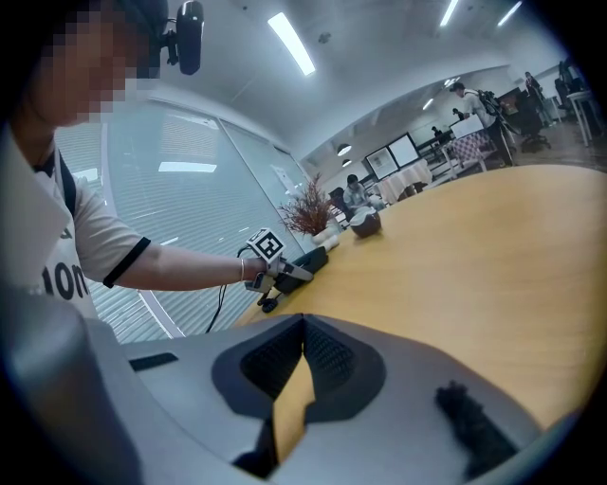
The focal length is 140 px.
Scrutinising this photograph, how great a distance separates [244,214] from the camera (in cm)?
90.9

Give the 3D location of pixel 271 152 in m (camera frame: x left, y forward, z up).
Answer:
(0.502, 1.903, 1.374)

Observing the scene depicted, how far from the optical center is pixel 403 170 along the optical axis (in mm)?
1721

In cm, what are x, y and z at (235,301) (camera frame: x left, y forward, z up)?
(32.1, 59.7, -26.9)

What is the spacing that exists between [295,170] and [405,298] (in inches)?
109.03

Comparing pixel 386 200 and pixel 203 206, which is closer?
pixel 203 206

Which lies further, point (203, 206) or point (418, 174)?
point (418, 174)

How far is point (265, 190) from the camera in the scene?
4.118 ft

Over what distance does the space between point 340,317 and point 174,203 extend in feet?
2.642

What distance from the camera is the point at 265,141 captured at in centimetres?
192.6

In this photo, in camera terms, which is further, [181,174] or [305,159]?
[305,159]

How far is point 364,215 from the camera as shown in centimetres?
40.0

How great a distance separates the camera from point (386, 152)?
1895 mm

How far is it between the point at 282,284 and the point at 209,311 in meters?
0.370

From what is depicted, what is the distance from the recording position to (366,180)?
2.942 meters

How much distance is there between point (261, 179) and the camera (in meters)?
1.292

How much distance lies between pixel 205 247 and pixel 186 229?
0.121 metres
